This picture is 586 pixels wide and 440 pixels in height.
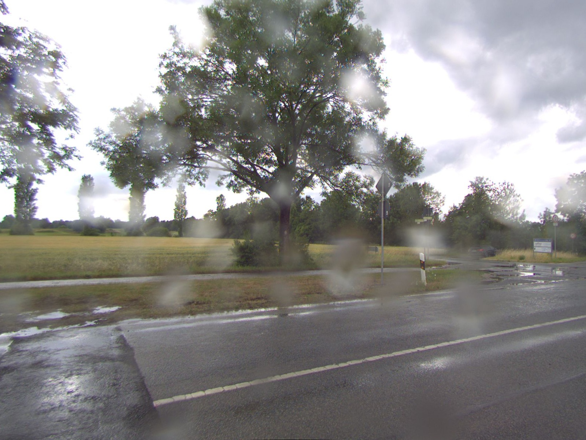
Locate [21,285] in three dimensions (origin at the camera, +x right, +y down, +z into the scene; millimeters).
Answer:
(-6405, 1478, 8548)

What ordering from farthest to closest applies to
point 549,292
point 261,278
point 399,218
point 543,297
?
point 399,218
point 261,278
point 549,292
point 543,297

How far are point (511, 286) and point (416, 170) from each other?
407 inches

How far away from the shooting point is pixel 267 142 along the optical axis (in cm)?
1769

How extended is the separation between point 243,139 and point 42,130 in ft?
23.4

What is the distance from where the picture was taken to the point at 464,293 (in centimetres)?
858

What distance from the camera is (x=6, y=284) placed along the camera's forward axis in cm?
858

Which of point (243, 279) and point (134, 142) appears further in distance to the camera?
point (134, 142)

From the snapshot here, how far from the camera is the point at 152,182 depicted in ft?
45.9

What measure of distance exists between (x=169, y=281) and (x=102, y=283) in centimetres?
161

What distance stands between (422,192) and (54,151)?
56799 mm

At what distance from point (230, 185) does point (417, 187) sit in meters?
50.7

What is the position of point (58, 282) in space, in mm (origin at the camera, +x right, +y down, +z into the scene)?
(-5947, 1516, 9179)

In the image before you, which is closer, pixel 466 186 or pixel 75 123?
pixel 75 123

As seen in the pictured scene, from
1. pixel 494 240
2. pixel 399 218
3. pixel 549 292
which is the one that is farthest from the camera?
pixel 399 218

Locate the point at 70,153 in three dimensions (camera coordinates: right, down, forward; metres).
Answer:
(-9.89, -2.85, 16.09)

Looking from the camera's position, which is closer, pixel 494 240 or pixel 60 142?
pixel 60 142

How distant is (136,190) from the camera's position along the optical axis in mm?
13814

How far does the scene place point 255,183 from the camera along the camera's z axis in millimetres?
16547

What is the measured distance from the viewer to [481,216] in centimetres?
5058

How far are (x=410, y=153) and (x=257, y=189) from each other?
26.8ft

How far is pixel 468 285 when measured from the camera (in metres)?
10.3

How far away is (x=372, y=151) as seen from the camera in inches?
691
